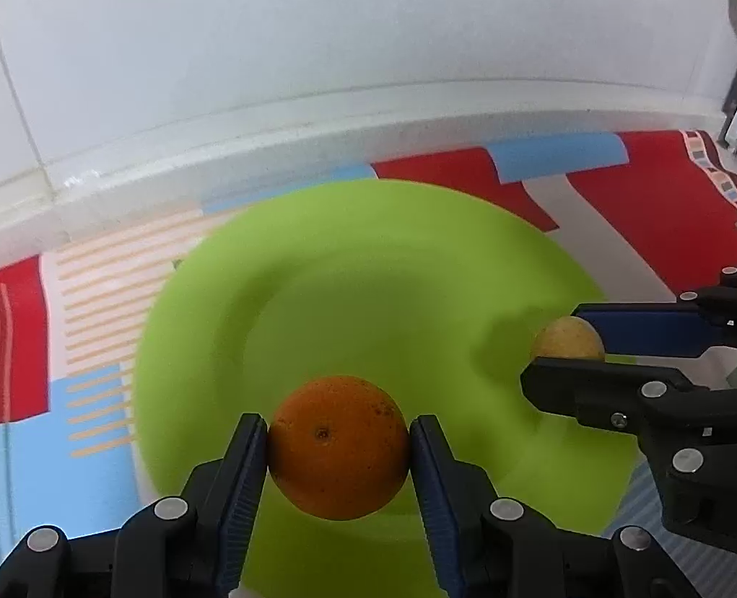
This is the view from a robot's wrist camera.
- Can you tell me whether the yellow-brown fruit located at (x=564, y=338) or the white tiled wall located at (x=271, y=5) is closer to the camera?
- The yellow-brown fruit
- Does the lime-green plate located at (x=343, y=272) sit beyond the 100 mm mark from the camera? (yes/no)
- Yes
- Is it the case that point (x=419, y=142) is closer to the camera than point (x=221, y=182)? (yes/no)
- No
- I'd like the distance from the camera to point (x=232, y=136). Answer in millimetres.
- 230 mm
